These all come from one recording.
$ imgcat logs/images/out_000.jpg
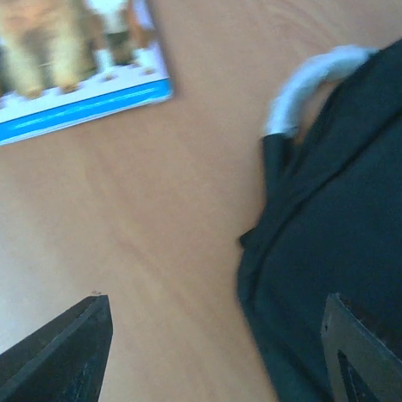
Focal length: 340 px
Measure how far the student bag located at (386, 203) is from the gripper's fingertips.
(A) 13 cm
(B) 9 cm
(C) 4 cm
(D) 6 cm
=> A
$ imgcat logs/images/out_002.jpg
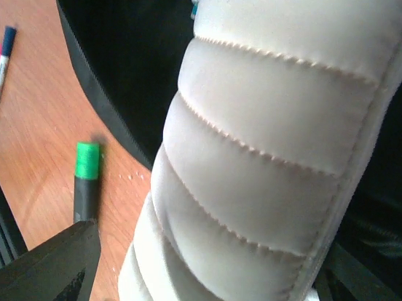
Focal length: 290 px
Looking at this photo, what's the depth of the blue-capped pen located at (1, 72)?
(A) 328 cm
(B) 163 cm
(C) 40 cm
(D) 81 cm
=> C
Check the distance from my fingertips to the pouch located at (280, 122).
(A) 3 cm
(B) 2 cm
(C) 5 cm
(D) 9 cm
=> C
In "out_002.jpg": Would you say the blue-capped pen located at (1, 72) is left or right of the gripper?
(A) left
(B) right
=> A
